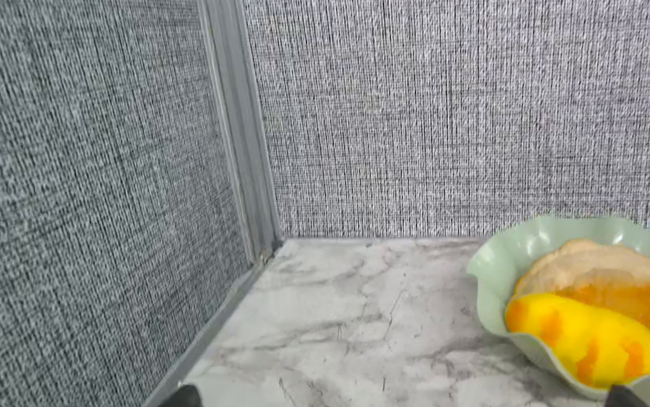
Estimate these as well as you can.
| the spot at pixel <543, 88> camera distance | 47 cm |
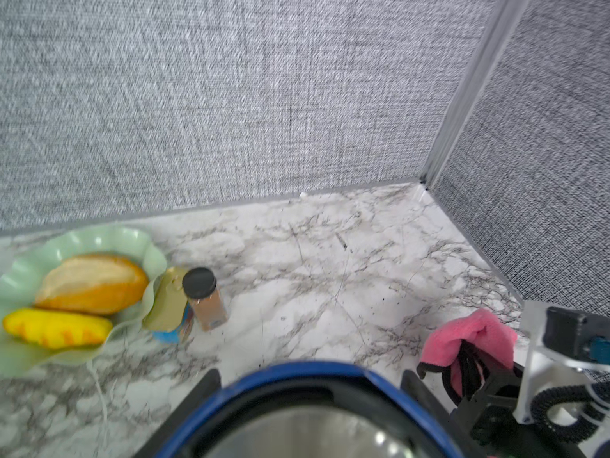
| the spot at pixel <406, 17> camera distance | 48 cm |
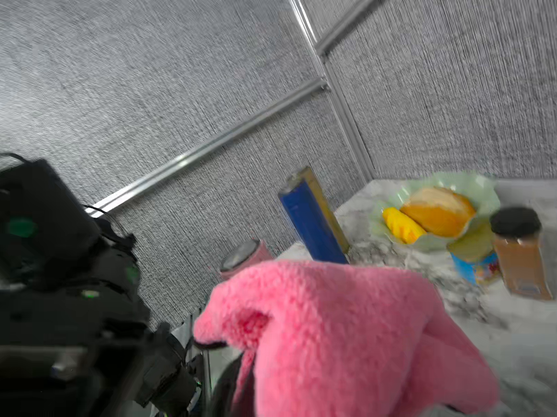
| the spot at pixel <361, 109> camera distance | 79 cm |
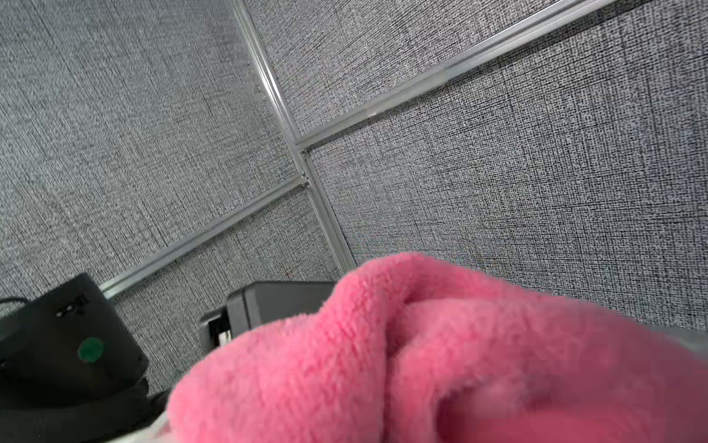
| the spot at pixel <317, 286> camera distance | 11 cm |
